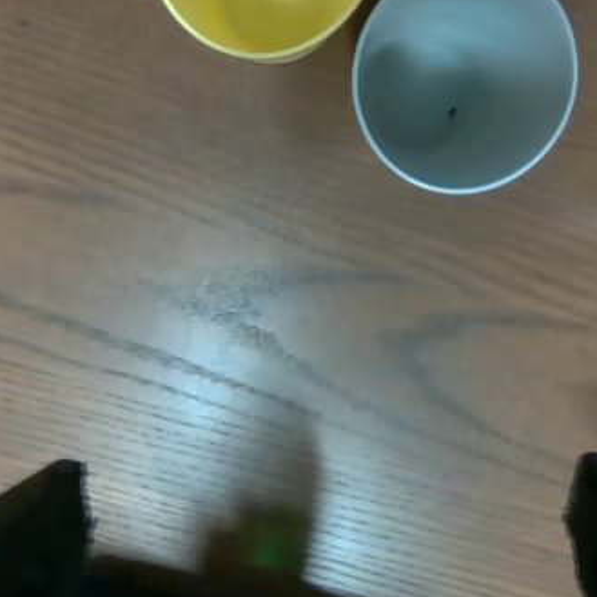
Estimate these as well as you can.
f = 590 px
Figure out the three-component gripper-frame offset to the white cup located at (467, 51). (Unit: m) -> 0.069 metres to the right; 0.047 metres up; 0.216 metres forward
